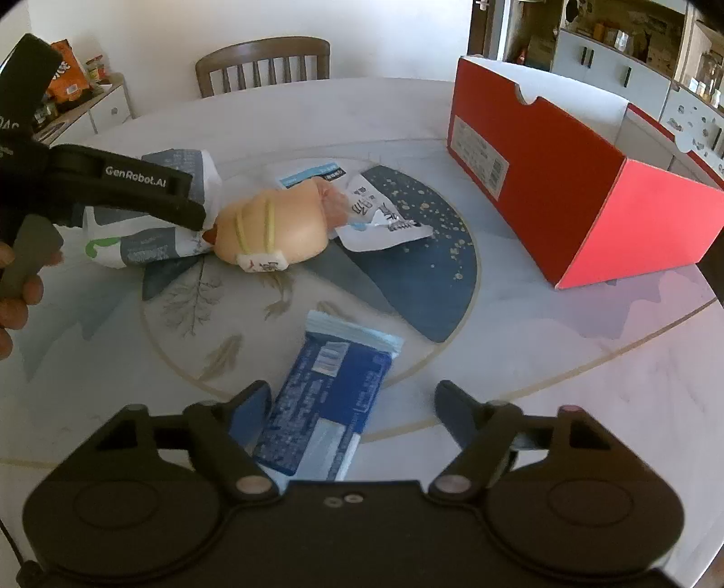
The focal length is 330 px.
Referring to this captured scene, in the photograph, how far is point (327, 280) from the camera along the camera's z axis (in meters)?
0.21

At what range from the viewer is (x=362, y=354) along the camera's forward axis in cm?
15.8

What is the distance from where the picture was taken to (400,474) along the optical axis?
0.14 m

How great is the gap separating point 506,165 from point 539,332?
138mm

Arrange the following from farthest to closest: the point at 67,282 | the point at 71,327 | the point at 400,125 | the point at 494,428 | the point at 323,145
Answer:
the point at 400,125, the point at 323,145, the point at 67,282, the point at 71,327, the point at 494,428

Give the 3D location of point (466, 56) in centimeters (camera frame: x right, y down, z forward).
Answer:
(10.8, -24.4, 24.5)

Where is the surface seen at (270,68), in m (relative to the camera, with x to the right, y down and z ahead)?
(-0.293, -0.849, 0.939)

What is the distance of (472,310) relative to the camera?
19.9 cm

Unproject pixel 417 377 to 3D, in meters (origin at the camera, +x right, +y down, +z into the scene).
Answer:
(0.033, 0.036, 0.173)

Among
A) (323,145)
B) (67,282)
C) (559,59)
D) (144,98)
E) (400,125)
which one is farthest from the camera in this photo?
(559,59)

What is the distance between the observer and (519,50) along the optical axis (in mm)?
1963

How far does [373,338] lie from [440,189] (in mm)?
181

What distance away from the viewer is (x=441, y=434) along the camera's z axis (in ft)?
0.51

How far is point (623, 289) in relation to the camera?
214 millimetres

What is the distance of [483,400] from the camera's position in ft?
0.54

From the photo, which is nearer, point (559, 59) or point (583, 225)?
point (583, 225)

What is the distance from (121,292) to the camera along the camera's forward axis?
20.8 cm

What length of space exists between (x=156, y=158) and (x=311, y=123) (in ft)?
0.75

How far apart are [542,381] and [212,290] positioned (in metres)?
0.21

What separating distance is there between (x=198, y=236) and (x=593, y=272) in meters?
0.28

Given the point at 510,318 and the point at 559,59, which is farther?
the point at 559,59

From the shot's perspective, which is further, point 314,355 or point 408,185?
point 408,185

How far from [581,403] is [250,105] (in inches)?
21.43
